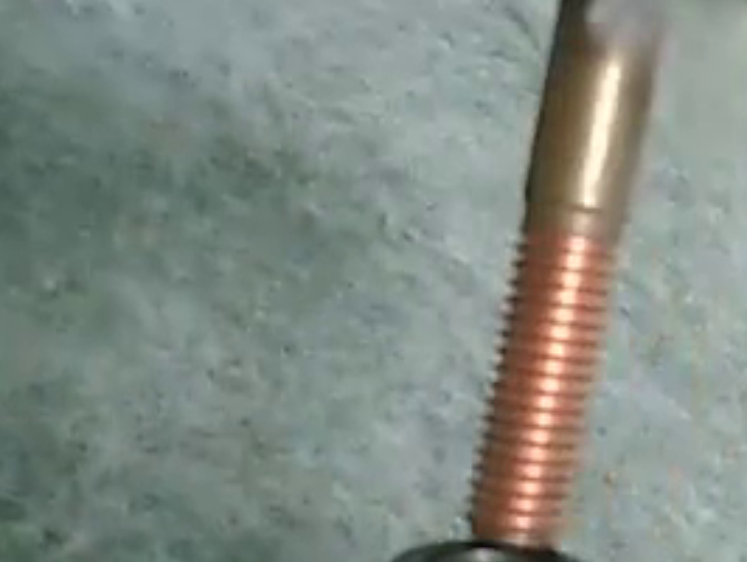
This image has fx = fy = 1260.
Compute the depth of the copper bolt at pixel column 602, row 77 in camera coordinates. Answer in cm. 11.2cm
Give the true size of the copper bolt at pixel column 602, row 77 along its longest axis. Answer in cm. 4.5cm
